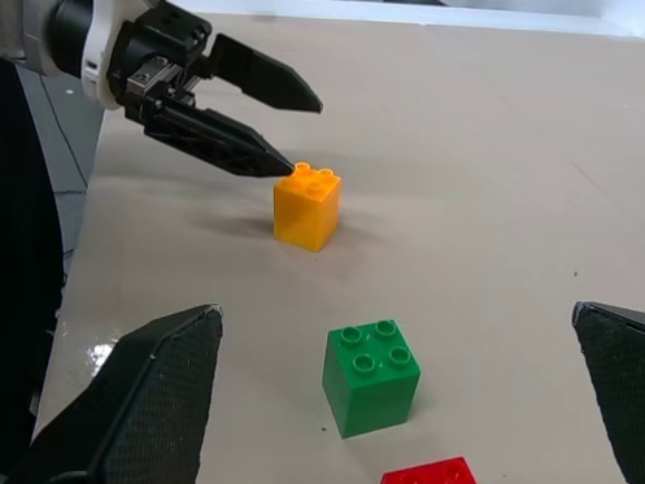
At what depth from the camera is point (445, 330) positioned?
0.842 feet

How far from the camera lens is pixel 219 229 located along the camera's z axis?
12.19 inches

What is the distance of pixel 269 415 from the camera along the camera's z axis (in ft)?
0.700

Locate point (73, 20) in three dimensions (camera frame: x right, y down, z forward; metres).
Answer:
(-0.123, -0.110, 0.265)

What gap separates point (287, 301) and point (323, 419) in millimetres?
71

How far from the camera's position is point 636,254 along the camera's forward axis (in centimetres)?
32.3

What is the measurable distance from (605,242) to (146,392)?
33.9 centimetres

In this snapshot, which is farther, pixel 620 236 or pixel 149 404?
pixel 620 236

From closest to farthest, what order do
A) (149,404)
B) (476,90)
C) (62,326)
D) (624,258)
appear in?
(149,404), (62,326), (624,258), (476,90)

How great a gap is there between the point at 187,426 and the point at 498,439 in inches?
6.64

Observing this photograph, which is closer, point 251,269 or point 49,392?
point 49,392

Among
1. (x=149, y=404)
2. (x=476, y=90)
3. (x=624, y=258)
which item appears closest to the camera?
(x=149, y=404)

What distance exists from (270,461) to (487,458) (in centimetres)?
8.7

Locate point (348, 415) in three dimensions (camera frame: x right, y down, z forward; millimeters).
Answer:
(10, 68, 198)

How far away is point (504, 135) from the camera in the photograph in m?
0.446

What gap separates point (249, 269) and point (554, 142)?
31.1cm

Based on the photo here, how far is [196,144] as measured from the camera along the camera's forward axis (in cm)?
27.5

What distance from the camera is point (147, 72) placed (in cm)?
26.2

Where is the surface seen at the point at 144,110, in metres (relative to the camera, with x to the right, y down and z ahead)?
(-0.087, -0.065, 0.262)

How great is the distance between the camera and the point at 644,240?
336 mm

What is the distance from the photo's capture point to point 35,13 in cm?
26.2

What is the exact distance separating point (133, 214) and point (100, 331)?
9.1 cm

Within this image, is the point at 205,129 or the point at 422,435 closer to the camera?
the point at 422,435
